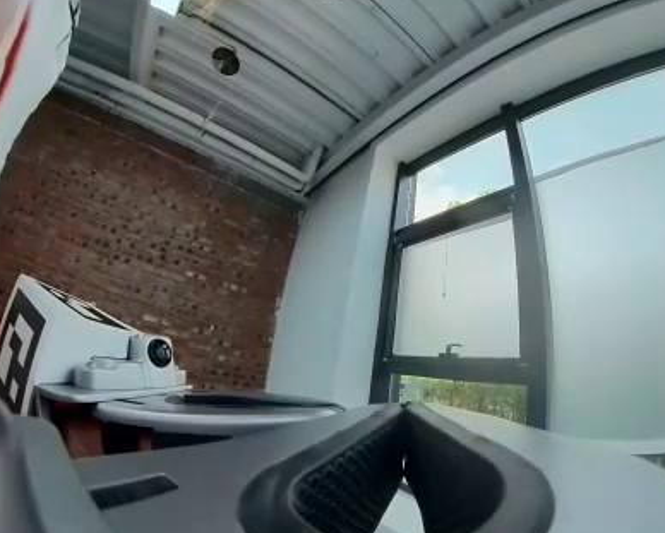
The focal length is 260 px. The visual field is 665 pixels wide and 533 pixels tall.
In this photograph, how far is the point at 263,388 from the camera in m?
2.19

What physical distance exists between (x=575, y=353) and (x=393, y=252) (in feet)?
4.05

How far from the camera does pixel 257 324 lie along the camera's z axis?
2.31m

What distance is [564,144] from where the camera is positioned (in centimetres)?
92.1

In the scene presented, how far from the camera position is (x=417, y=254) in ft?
5.16

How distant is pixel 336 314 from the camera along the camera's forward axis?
155.7 cm

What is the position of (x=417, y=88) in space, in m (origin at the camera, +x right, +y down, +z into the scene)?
(0.496, -1.206, 1.473)

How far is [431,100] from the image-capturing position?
1.49m

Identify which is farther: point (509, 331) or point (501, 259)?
point (501, 259)

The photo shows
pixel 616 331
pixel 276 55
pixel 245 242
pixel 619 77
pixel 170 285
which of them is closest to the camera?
pixel 616 331

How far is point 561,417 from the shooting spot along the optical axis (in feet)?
2.08

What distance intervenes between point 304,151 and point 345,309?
179.7 cm

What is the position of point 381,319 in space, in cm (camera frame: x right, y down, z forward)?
(29.4, 33.2, 156.8)

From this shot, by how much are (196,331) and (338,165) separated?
1.88 meters

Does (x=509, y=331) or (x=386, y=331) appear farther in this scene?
(x=386, y=331)

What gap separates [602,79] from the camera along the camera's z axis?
0.74m

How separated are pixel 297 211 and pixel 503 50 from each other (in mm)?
2275

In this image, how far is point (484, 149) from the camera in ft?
4.53

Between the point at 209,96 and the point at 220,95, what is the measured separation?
125mm

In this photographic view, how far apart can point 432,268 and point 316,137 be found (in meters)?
1.74

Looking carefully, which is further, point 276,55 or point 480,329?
point 276,55

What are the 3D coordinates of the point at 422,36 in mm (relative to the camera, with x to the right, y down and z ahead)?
(474, -1511, 1296)

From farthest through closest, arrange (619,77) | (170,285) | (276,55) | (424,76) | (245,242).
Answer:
(245,242) > (170,285) > (276,55) > (424,76) > (619,77)
